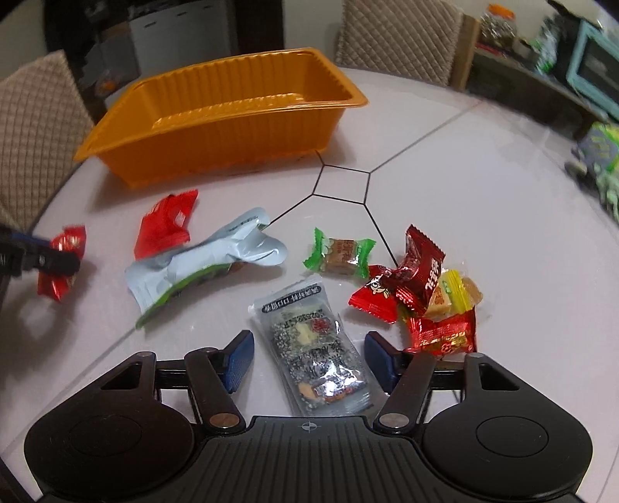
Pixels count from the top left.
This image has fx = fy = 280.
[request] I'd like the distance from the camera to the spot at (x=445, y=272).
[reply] I'd estimate 16.4 centimeters.
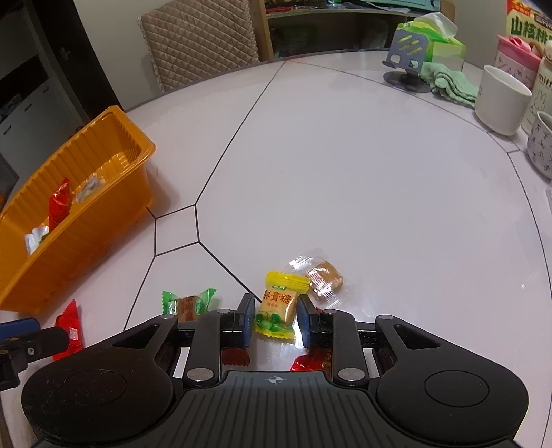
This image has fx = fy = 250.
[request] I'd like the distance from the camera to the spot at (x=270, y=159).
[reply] I'd estimate 26.3 centimeters.
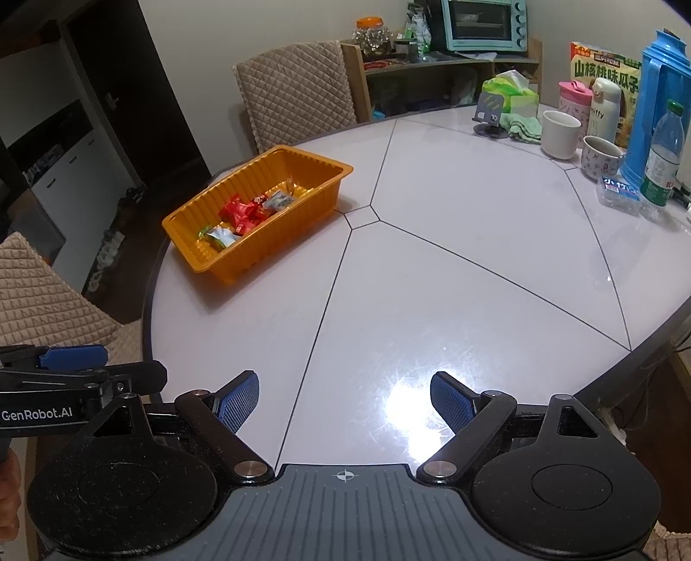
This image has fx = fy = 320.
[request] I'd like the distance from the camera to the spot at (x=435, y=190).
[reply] I'd estimate 50.2 centimeters.
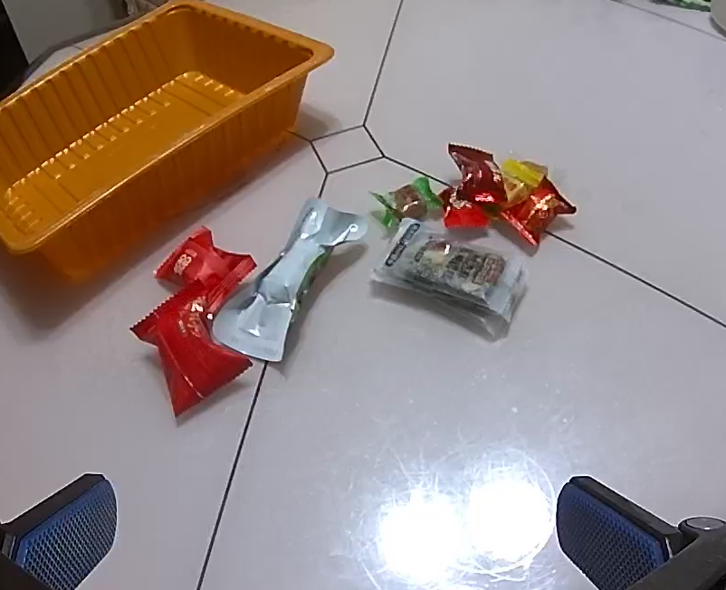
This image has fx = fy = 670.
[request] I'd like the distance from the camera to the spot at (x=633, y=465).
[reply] I'd estimate 32.7 centimeters.
